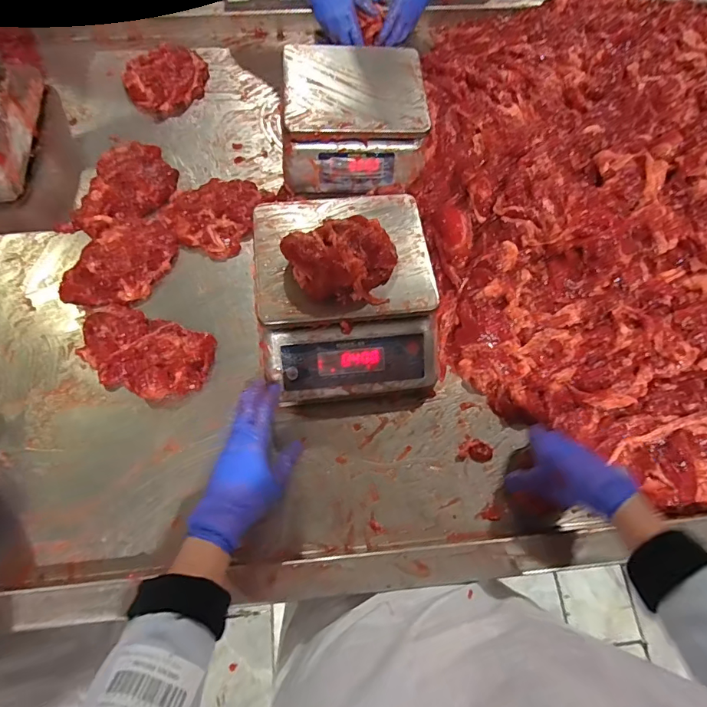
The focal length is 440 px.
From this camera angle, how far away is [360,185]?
0.721m

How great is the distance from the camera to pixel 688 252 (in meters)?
0.603

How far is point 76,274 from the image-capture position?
0.642 meters

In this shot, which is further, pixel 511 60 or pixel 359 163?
pixel 511 60

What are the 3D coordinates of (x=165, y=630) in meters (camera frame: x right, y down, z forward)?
(-0.148, 0.218, 0.348)

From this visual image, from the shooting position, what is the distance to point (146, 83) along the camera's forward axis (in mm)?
786

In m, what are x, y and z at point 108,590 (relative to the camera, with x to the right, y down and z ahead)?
(-0.261, 0.252, 0.471)

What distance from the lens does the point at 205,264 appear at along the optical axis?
2.265 ft

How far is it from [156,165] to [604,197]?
698 mm

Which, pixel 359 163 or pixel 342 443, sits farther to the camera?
pixel 359 163

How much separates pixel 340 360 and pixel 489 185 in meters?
0.358

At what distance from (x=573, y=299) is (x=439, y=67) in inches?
21.07

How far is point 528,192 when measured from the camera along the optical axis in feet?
2.108

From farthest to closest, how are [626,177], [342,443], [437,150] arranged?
[437,150] > [626,177] > [342,443]

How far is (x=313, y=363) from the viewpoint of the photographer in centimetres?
56.1

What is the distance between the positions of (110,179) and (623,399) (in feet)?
2.703

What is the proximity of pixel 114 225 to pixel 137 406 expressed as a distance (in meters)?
0.298

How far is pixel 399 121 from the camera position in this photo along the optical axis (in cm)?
67.0

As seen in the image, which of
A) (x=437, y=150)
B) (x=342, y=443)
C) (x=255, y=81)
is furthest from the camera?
(x=255, y=81)

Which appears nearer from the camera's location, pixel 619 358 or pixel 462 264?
pixel 619 358

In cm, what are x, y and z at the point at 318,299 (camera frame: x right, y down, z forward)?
(-4.2, -6.5, 53.2)

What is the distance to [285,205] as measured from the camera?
23.57 inches

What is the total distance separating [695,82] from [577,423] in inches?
24.49
